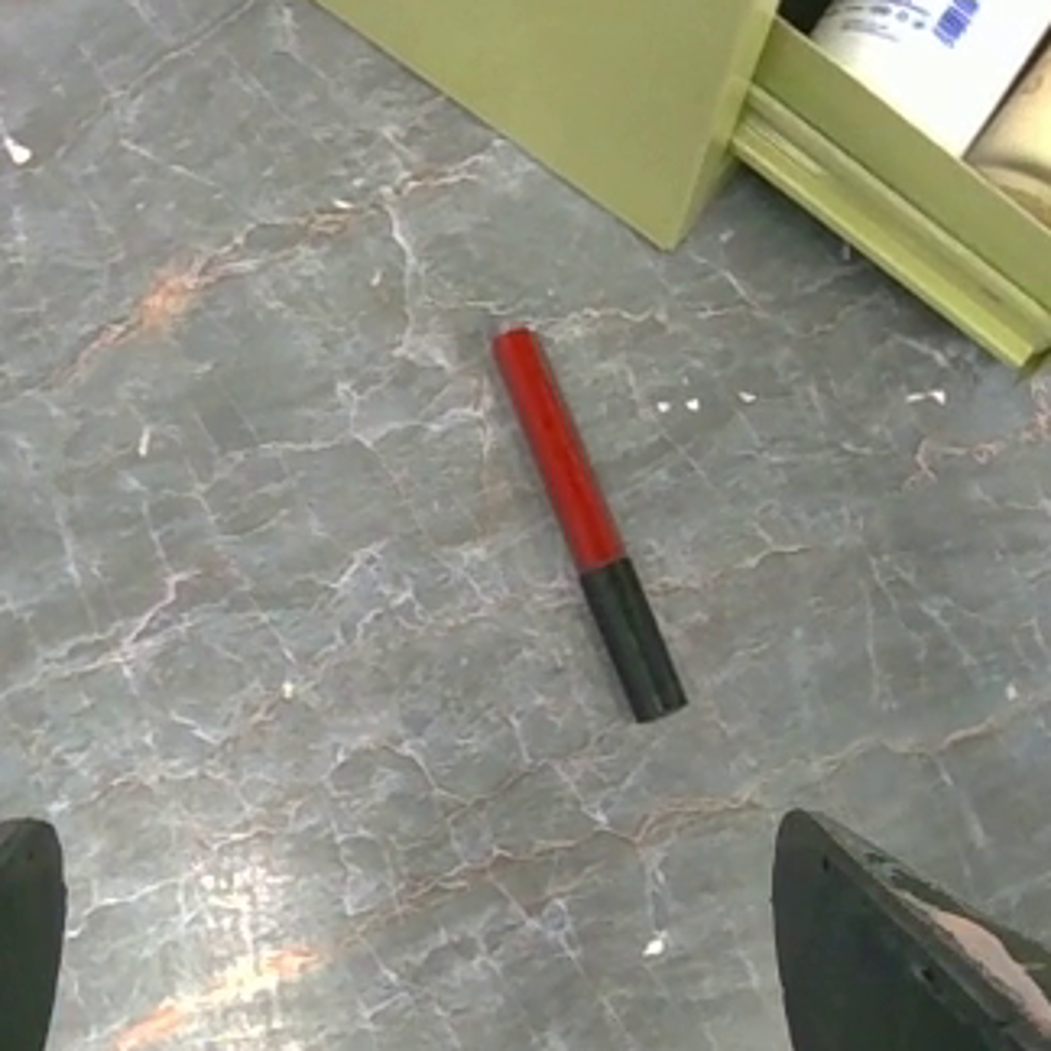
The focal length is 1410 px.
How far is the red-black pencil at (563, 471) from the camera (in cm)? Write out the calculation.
True span ≈ 10.0 cm
Edges: (506, 329), (663, 714)
Apparent span = √((663 - 506)² + (714 - 329)²) = 416 px
Distance = focal length × true span / apparent span = 1410 × 10.0 / 416 = 33.9 cm
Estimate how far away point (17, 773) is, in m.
0.340
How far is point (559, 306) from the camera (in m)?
0.352
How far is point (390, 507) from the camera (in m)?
0.346
